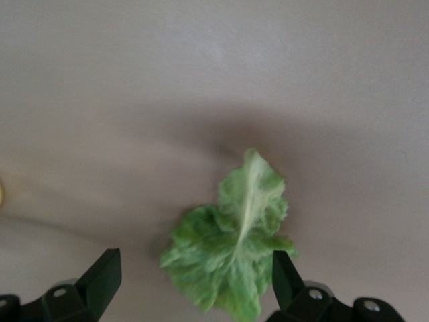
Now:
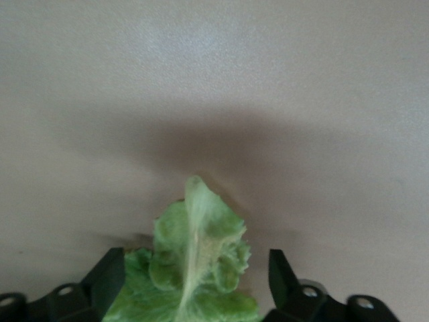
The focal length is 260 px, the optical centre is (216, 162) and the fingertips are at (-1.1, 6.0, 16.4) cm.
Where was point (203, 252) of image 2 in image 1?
[255, 202]
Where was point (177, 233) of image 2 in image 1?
[236, 190]
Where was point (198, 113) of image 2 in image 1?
[250, 105]
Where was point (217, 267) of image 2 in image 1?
[264, 215]
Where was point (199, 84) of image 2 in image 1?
[251, 85]
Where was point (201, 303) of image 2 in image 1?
[253, 240]
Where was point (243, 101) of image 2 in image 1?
[283, 97]
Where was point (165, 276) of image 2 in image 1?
[226, 222]
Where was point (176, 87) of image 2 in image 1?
[235, 87]
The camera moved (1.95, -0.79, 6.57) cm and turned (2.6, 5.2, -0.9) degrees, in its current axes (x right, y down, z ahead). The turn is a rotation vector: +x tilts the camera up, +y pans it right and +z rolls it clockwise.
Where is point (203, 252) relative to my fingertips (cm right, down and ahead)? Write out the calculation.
In image 1: (255, 202)
Lens distortion: small
Without the rotation = (255, 202) rotated by (-2.6, -5.2, 0.9) degrees = (231, 214)
Disparity in y = 214 − 252 = -38 px
Pixels from centre = 214 − 162 = 52 px
Depth = (focal length × move down − pixels from centre × move ahead) / disparity = (260 × (-0.79) − 52 × 6.57) / (-38) = (-205.4 − 341.64) / (-38) = -547.04 / (-38) = 14.4 cm
Right of the camera = (x − centre x) × depth / focal length = (203 − 216) × 14.4 / 260 = -0.7 cm
Down from the camera = (y − centre y) × depth / focal length = (252 − 162) × 14.4 / 260 = 5.0 cm
Offset = (right, down, depth) − fingertips = (-0.7, 5.0, 14.4) − (-1.1, 6.0, 16.4) = (0.4, -1.0, -2.0) cm
Between the fingers? maybe
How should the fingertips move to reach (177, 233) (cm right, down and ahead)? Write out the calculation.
In image 1: (236, 190)
Lens distortion: small
Without the rotation = (236, 190) rotated by (-2.6, -5.2, 0.9) degrees = (212, 202)
Disparity in x = 212 − 177 = 35 px
Pixels from centre = 212 − 216 = -4 px
Depth = (focal length × move right − pixels from centre × move ahead) / disparity = (260 × 1.95 − (-4) × 6.57) / 35 = (507 − (-26.28)) / 35 = 533.28 / 35 = 15.2 cm
Right of the camera = (x − centre x) × depth / focal length = (177 − 216) × 15.2 / 260 = -2.3 cm
Down from the camera = (y − centre y) × depth / focal length = (233 − 162) × 15.2 / 260 = 4.2 cm
Offset = (right, down, depth) − fingertips = (-2.3, 4.2, 15.2) − (-1.1, 6.0, 16.4) = (-1.2, -1.8, -1.2) cm
Between the fingers? no
